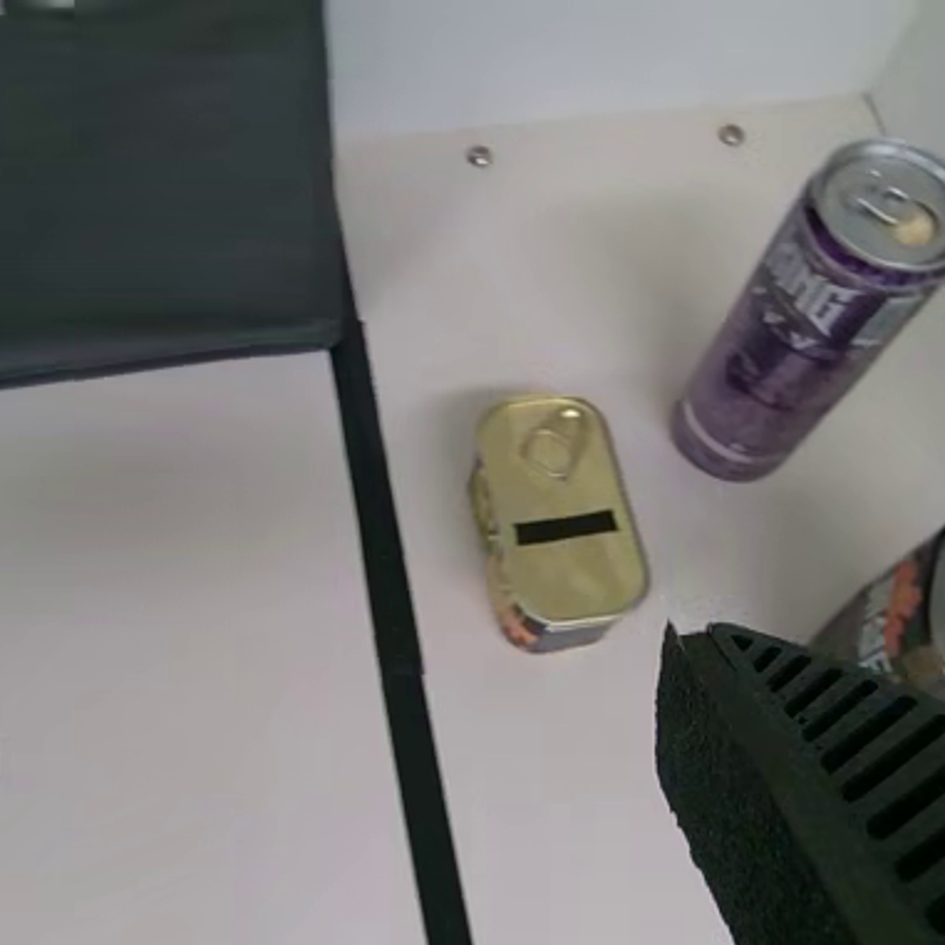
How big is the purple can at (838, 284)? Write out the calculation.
Physical size ~ 15.4 cm
Edges: (707, 469), (932, 154)
Size in pixels = sqrt((932 - 707)**2 + (469 - 154)**2) = 387 px
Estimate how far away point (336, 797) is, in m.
0.398
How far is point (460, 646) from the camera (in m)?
0.423
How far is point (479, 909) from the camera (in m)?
0.385
